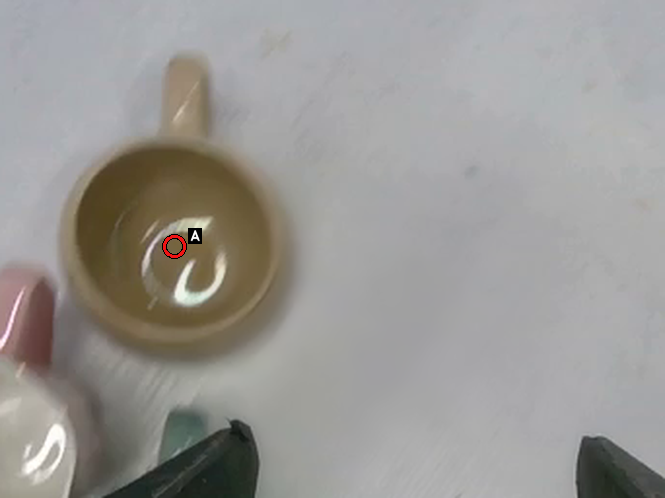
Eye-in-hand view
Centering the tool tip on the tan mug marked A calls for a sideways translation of 131 mm to the left.
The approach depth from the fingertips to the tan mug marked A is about 207 mm.
